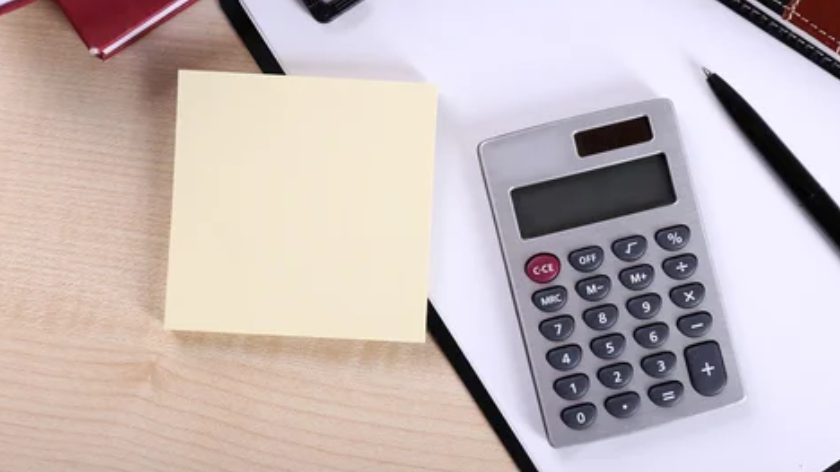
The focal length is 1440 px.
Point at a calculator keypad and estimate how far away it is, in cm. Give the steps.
Pixel: (629, 332)
Edges: (609, 415), (656, 232)
Size in pixels = √((656 − 609)² + (415 − 232)²) = 189 px
Real size ≈ 5.5 cm
Distance from the camera = focal length × real size ÷ size in pixels = 1440 × 5.5 ÷ 189 = 41.9 cm
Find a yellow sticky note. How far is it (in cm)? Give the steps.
Pixel: (302, 205)
Edges: (173, 212), (431, 198)
Size in pixels = √((431 − 173)² + (212 − 198)²) = 258 px
Real size ≈ 7.6 cm
Distance from the camera = focal length × real size ÷ size in pixels = 1440 × 7.6 ÷ 258 = 42.4 cm
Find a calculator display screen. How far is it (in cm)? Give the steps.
Pixel: (593, 196)
Edges: (516, 214), (672, 178)
Size in pixels = √((672 − 516)² + (214 − 178)²) = 160 px
Real size ≈ 4.8 cm
Distance from the camera = focal length × real size ÷ size in pixels = 1440 × 4.8 ÷ 160 = 43.2 cm
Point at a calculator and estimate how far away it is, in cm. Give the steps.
Pixel: (609, 271)
Edges: (573, 117), (648, 426)
Size in pixels = √((648 − 573)² + (426 − 117)²) = 318 px
Real size ≈ 9.3 cm
Distance from the camera = focal length × real size ÷ size in pixels = 1440 × 9.3 ÷ 318 = 42.1 cm
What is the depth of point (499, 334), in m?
0.428
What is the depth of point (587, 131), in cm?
42.9
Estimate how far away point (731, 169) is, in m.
0.433
